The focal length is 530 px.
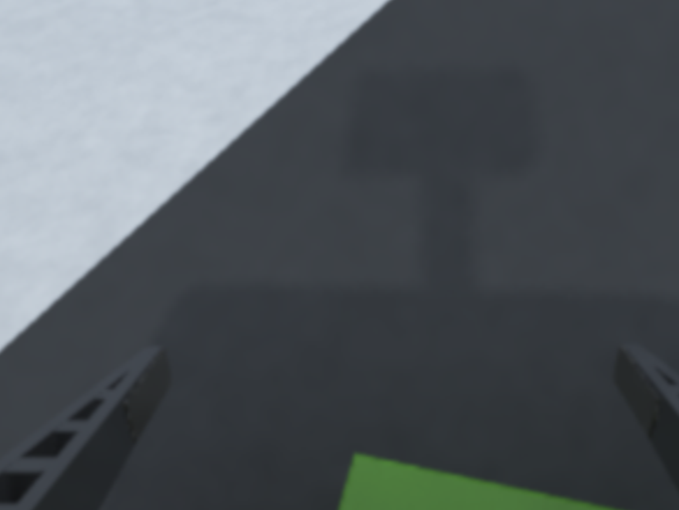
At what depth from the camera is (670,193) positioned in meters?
0.178

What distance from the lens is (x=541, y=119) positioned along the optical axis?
0.710ft

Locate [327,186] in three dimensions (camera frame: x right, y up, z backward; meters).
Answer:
(-0.004, 0.027, -0.211)

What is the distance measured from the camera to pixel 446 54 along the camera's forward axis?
261 millimetres

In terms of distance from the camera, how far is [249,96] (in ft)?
4.614

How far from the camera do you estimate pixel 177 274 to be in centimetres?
19.4

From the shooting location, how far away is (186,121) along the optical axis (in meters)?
1.372

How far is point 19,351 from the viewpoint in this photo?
183mm

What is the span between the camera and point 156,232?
0.210 metres

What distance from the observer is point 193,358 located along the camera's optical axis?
0.556ft
